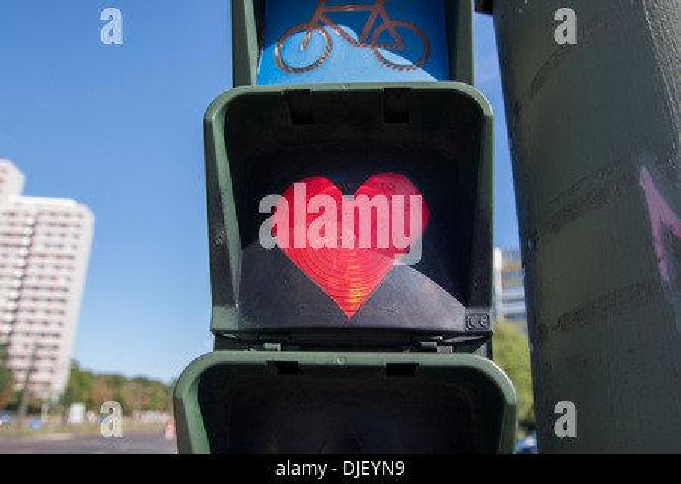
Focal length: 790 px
Operator: Work out how far the red glowing heart located at [350, 233] is from the camera's viewpoint. Report lengths in inches.
Robot: Somewhere near 31.5 in.
Operator: How much distance separates the camera from the green traffic light housing located at [351, 159] (inches)?
Robot: Around 31.7 in.
Operator: How far does the camera sit from pixel [566, 80] (inches)?
Robot: Maybe 32.0 in.
Operator: camera to pixel [377, 97] distance pls
Report lengths in inches.
Robot: Around 31.5 in.
Operator: i need the depth for pixel [426, 342]
Report lengths in inches.
Robot: About 31.4 in from the camera.
Operator: quick q: pixel [397, 106] under 10 in from the cam?
Robot: No
